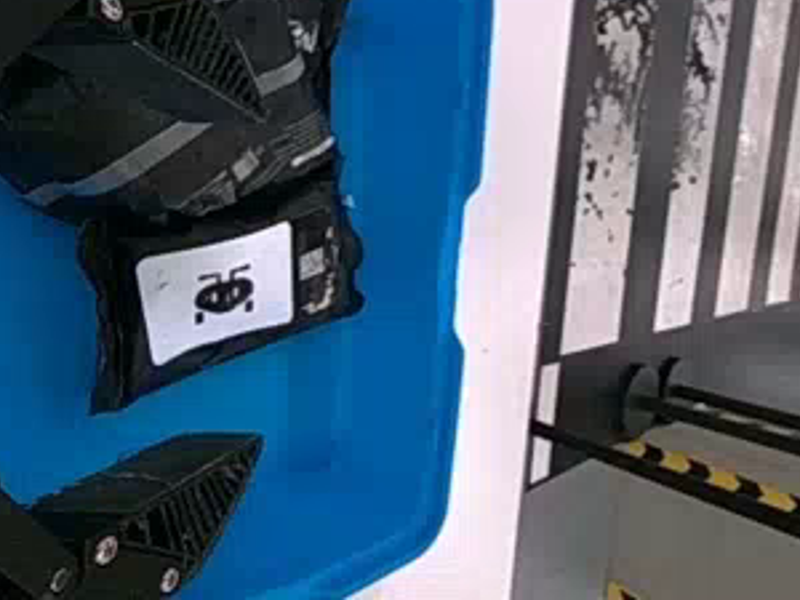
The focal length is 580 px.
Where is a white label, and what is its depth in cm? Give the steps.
Location: (172, 313)
Endpoints: (144, 314), (291, 276)
Size in the image = sqrt((291 - 144)^2 + (314 - 276)^2) = 152 px
True size: about 6.2 cm
Distance = focal length * true size / size in the image = 580 * 6.2 / 152 = 23.7 cm
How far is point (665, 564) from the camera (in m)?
2.317
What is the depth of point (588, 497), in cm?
224.2
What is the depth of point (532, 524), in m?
1.969
